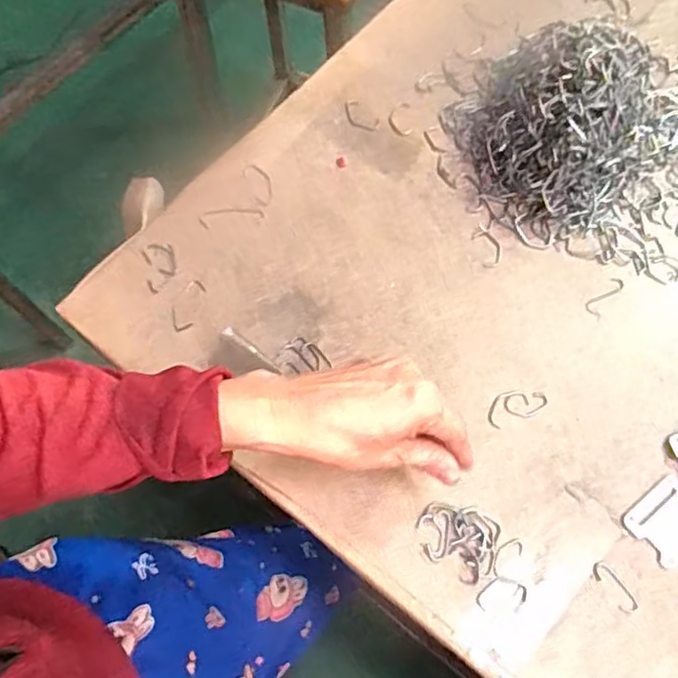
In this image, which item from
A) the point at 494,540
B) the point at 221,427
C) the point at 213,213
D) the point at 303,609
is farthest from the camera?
the point at 303,609

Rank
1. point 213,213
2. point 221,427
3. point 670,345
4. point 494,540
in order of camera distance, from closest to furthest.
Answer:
point 221,427 < point 494,540 < point 670,345 < point 213,213

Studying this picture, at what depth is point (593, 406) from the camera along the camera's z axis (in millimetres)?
451

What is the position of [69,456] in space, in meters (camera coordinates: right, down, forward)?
(-0.139, 0.062, 0.334)

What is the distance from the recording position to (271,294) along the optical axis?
493mm

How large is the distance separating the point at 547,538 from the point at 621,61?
348 millimetres

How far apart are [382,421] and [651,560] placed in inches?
8.77

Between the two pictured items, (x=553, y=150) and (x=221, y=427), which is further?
(x=553, y=150)

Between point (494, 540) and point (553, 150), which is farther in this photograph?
point (553, 150)

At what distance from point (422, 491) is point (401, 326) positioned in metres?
0.12

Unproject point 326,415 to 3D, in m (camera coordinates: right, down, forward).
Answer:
(-0.006, 0.041, 0.335)

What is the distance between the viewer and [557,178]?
48.8 cm

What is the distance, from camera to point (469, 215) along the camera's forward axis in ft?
1.69

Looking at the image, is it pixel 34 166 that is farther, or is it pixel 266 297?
pixel 34 166

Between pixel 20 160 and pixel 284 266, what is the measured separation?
1.24 metres

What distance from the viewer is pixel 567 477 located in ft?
1.42

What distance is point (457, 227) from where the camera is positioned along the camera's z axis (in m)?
0.51

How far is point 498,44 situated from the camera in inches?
22.96

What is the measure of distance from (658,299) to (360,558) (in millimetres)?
301

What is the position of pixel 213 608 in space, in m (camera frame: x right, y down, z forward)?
(-0.101, 0.219, 0.507)

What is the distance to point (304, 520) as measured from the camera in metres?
0.43

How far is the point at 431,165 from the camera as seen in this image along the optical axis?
53.7 centimetres

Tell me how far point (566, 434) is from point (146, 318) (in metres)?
0.32
